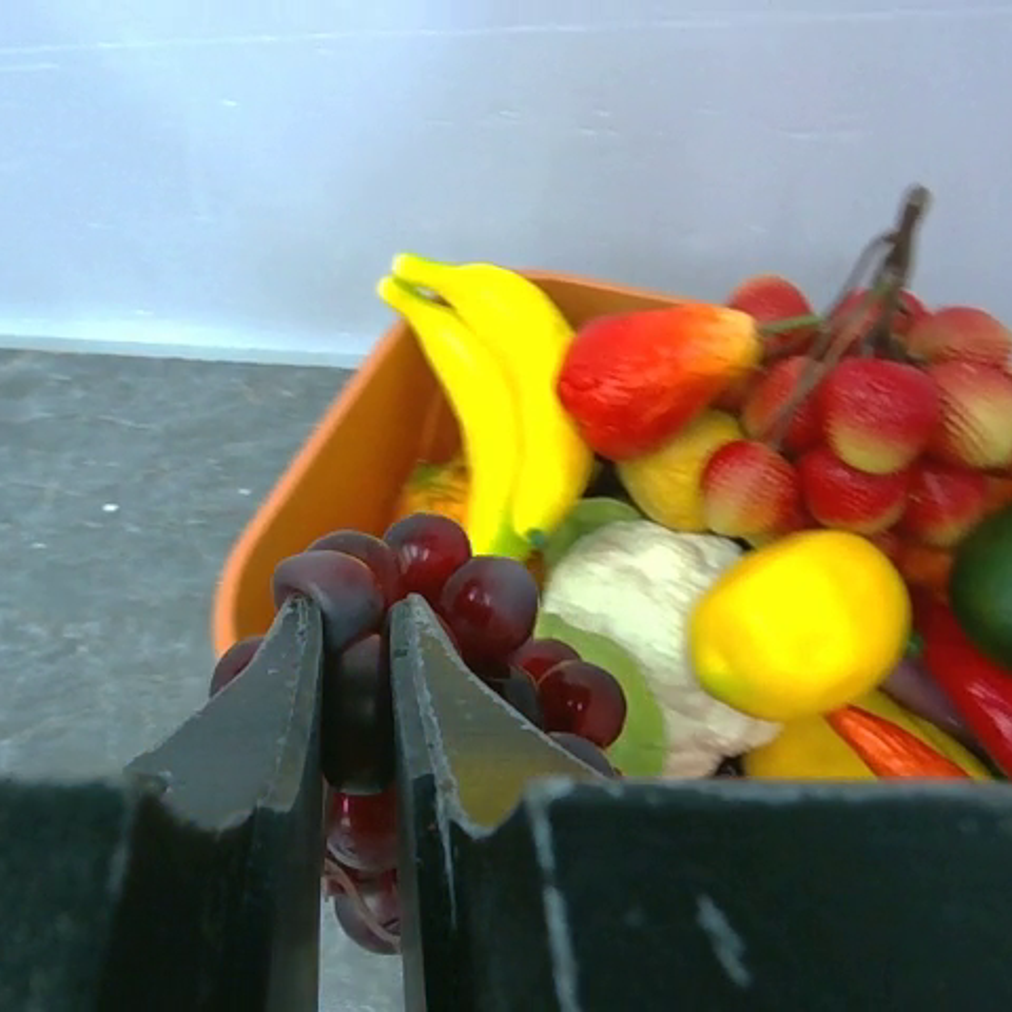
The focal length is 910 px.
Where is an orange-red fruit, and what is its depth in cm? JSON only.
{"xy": [880, 399], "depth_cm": 30.3}
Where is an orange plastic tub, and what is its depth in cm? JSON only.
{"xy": [384, 431], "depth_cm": 45.8}
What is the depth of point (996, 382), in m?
0.313
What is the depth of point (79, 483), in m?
0.665
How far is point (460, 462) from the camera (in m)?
0.463
